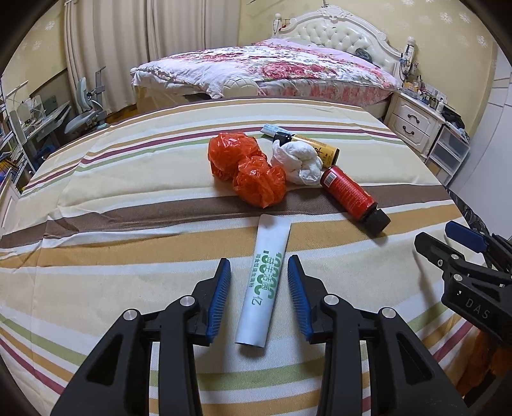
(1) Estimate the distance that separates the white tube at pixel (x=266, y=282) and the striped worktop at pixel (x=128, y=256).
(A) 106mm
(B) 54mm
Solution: (A) 106mm
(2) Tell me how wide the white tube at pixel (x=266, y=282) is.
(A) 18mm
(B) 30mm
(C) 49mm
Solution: (A) 18mm
